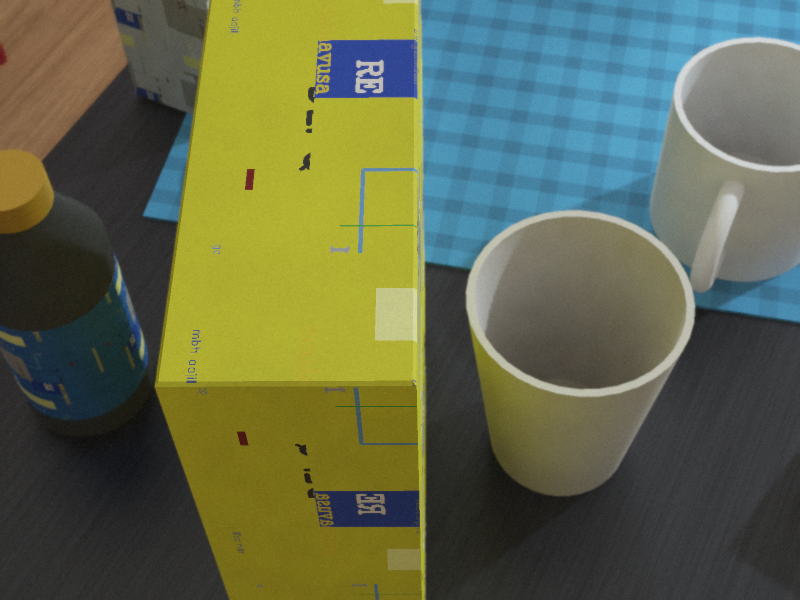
The cup at (575, 335) is at a depth of 0.55 m.
Seen from the camera, the mug at (699, 178) lies at a depth of 0.56 m.
The distance between the lens and pixel (343, 513) is 0.31 m.
The camera depth at pixel (489, 358) is 0.46 m.
When pixel (24, 253) and pixel (401, 103) are compared by camera distance, the farther is pixel (24, 253).
Seen from the camera, pixel (658, 469) lies at a depth of 0.55 m.
